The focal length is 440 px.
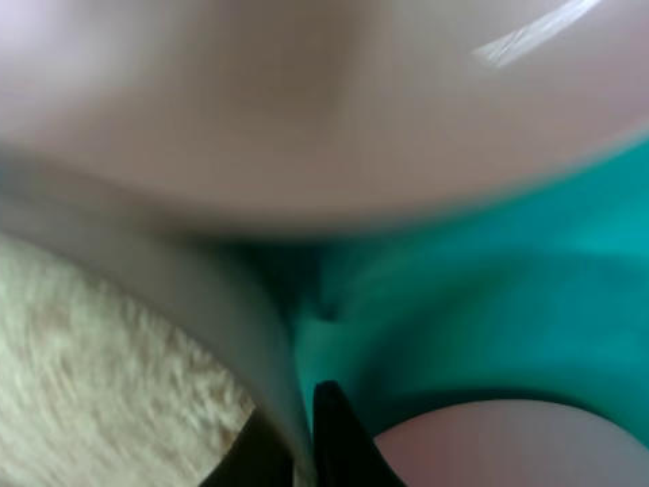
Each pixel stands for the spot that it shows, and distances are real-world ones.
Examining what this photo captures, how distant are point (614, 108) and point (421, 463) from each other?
0.288ft

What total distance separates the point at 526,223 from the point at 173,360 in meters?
0.092

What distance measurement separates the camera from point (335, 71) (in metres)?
0.083

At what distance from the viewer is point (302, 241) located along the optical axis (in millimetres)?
101

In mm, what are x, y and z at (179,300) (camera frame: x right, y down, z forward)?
(-37, 14, 109)

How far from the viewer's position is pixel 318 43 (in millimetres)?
81

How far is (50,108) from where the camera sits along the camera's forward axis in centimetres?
8.9

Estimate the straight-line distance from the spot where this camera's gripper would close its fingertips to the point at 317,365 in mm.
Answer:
20

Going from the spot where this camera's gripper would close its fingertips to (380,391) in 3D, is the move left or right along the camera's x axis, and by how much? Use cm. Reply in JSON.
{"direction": "right", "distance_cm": 2.0}

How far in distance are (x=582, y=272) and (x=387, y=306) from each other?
4.6cm

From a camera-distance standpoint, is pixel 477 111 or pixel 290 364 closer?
pixel 477 111

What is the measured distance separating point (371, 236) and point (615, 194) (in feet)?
0.176

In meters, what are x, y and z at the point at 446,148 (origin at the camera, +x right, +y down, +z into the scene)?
(0.025, -0.020, 0.092)

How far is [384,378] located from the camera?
117 mm

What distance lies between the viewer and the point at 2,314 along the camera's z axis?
107 mm

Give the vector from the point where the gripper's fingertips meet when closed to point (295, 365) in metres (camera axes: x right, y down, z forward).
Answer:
(-0.003, -0.002, 0.020)

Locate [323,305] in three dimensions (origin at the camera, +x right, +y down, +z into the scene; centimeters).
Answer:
(0.0, 1.5, 10.9)

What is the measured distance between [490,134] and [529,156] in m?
0.010

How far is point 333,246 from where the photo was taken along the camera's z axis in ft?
0.334

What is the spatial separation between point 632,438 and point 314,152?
0.121 m

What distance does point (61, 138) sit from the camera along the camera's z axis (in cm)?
9.1

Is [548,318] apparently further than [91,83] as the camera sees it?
Yes

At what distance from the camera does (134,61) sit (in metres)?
0.083

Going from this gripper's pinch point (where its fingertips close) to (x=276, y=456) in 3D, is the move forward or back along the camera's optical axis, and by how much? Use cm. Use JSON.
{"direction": "back", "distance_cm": 3.3}
